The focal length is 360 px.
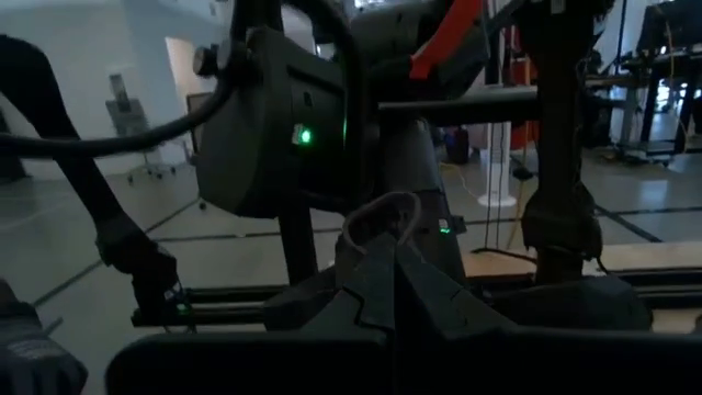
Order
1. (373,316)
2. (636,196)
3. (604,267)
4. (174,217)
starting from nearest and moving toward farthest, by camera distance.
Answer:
(373,316) → (604,267) → (636,196) → (174,217)

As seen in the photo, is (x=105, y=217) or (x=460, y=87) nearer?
(x=460, y=87)

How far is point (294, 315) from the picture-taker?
0.145 meters

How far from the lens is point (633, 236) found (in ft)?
7.269

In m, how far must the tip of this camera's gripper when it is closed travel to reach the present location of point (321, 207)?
0.066

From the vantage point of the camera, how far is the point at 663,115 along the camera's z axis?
11.970 ft

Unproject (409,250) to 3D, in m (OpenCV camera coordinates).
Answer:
(0.015, 0.014, 0.096)

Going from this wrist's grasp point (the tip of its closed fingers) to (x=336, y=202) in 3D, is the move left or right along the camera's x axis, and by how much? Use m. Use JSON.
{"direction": "left", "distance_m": 0.019}

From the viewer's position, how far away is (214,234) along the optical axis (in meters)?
2.839

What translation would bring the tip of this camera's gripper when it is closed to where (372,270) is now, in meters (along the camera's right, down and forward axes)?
(-0.006, -0.002, -0.026)

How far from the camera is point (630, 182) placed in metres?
3.142

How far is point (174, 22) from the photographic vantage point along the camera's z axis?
4.396m

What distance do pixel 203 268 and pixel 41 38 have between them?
3856 millimetres

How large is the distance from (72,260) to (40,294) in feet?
1.493

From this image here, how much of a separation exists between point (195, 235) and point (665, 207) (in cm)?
355.5

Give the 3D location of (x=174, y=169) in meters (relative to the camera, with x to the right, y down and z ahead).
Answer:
(-2.534, -0.425, 5.018)

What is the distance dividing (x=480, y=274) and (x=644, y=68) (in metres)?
4.181

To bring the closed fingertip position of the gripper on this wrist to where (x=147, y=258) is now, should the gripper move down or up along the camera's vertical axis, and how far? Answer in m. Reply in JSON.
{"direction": "down", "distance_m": 0.067}

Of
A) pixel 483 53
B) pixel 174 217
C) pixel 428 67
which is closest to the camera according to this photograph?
pixel 428 67

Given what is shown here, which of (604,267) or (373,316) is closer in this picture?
(373,316)

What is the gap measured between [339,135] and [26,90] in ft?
1.478

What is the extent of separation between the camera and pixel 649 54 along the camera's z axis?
11.174 ft

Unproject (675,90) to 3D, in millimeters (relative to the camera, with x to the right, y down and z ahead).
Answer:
(3164, -1077, 3489)

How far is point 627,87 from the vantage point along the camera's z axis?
369.8 centimetres

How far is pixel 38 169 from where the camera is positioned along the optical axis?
4488 mm

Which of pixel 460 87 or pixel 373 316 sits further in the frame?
pixel 460 87

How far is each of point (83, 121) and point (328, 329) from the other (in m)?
5.465
